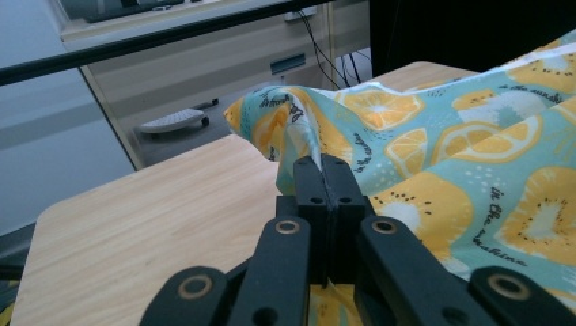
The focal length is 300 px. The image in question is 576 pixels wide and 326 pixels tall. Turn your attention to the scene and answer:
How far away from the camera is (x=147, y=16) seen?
3.771 feet

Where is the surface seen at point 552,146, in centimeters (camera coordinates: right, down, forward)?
(11.2, -0.7, 12.5)

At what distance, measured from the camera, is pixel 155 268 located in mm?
312

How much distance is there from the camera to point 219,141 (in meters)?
0.52

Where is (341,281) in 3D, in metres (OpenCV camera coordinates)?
(0.015, 0.034, 0.084)

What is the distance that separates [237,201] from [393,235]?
327mm

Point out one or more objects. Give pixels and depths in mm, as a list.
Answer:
- cloth (440, 143): 139 mm

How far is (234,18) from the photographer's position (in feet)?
3.39

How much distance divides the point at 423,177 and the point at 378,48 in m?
1.60

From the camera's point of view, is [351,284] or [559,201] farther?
[559,201]

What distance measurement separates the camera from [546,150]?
124mm

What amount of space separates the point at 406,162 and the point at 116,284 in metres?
0.31

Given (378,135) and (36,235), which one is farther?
(36,235)

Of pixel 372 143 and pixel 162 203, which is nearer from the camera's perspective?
pixel 372 143

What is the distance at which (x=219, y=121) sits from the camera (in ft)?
6.35

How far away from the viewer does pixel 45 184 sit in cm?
118.8

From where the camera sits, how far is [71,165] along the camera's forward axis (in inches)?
47.67

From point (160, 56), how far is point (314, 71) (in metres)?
0.82
